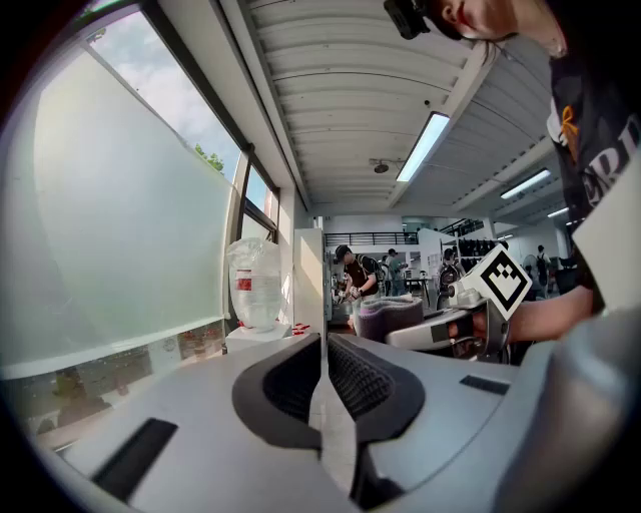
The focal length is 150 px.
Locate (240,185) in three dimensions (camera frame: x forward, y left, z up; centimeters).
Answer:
(130.1, 79.9, 72.3)

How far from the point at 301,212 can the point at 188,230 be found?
2.19m

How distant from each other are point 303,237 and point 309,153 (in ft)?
4.12

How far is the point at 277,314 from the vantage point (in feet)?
2.57

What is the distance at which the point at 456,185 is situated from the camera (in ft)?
7.51

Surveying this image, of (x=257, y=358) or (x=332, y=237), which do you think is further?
(x=332, y=237)

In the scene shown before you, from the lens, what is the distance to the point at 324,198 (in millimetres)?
3253

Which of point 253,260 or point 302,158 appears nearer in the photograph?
point 253,260

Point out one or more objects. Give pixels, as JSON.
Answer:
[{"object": "dispenser", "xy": [263, 339]}]

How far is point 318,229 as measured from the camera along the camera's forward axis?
2.18 m

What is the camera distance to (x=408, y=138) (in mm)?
1530

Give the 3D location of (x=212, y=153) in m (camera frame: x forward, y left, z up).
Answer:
(0.974, 0.936, 0.904)

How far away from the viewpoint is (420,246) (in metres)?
3.65

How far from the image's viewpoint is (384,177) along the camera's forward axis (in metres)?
2.43

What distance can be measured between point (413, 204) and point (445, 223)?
4.327ft

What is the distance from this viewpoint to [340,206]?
134.41 inches

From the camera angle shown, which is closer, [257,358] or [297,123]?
[257,358]

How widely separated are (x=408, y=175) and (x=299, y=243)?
1868 millimetres
